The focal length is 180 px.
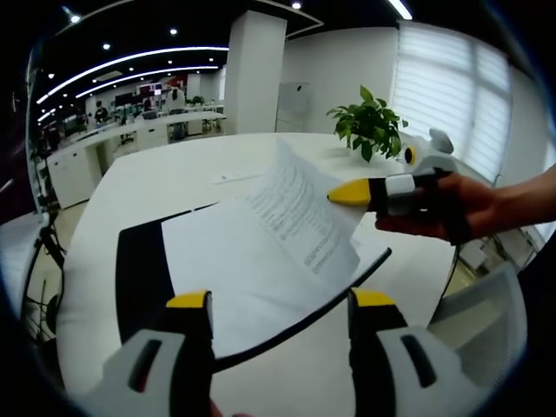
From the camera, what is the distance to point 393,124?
72.5cm

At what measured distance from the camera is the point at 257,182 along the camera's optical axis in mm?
524

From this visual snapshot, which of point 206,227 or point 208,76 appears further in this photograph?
point 208,76

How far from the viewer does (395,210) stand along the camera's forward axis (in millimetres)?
172

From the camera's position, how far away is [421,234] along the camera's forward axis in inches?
6.71

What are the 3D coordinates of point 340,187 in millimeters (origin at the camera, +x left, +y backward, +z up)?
(-68, -197, 24)

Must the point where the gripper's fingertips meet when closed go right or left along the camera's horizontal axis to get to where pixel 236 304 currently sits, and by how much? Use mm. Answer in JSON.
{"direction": "left", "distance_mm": 61}

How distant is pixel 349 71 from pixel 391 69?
2.275 feet

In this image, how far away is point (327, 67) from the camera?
7.632 feet

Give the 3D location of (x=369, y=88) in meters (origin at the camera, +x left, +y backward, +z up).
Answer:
(-1.273, -1.959, 1.710)

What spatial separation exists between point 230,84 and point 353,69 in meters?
1.944

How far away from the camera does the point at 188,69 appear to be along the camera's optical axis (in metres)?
4.844

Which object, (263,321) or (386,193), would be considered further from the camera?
(263,321)

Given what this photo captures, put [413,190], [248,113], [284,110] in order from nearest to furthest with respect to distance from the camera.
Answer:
[413,190] → [248,113] → [284,110]

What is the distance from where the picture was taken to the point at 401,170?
0.862 metres

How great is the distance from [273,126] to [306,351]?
329.2 centimetres

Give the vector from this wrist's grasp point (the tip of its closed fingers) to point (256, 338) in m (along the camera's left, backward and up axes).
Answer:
(0.031, -0.062, -0.096)

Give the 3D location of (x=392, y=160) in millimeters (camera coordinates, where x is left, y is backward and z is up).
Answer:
(-753, -1034, 324)

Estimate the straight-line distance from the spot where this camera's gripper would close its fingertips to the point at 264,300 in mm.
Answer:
127

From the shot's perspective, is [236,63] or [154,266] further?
[236,63]

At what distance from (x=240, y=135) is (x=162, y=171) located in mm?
610

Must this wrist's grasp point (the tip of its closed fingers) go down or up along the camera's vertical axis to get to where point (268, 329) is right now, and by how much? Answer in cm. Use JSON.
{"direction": "down", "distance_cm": 8.9}

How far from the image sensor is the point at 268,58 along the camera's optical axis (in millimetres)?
2161

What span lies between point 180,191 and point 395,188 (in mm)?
481

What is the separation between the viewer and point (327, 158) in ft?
2.638

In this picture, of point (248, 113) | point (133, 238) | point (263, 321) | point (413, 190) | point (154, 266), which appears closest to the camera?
point (413, 190)

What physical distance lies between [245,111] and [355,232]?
2.787 m
